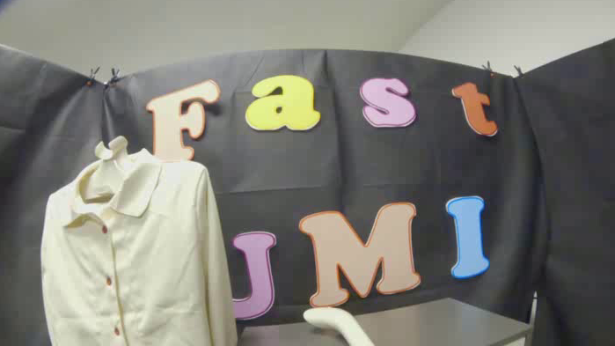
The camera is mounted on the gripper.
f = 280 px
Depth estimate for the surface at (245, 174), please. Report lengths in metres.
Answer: 0.838 metres
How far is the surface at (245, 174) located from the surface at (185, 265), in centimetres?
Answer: 46.9 centimetres
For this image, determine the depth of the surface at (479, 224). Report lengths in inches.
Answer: 33.2 inches
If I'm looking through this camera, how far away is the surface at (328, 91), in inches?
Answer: 37.2 inches
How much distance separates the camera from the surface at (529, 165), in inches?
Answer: 33.9 inches
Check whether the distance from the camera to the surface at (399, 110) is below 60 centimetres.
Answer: nope
